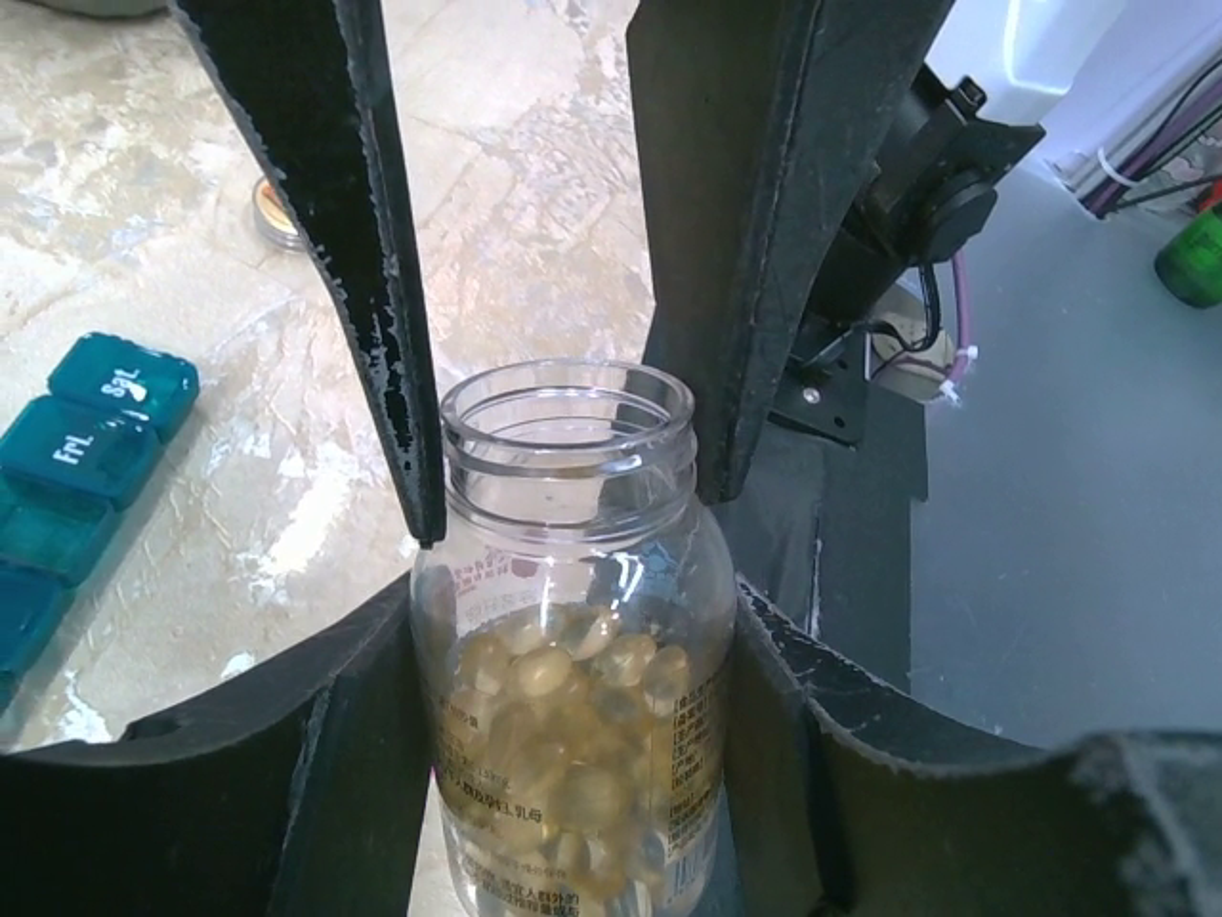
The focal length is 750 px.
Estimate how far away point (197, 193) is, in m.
0.330
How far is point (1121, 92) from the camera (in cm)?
57.0
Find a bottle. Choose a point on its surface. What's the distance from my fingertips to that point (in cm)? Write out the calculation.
Where the fingertips would meet: at (582, 587), depth ≈ 14.8 cm
Bottle: at (575, 593), depth ≈ 10.1 cm
Forward = object depth - fingertip depth = 10.1 - 14.8 = -4.7 cm
Right of the fingertips ≈ 0.2 cm
Down from the fingertips ≈ -0.7 cm
Total distance = sqrt(forward^2 + right^2 + down^2) = sqrt((-4.7)^2 + 0.2^2 + (-0.7)^2) = 4.8 cm
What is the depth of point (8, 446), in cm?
23.3
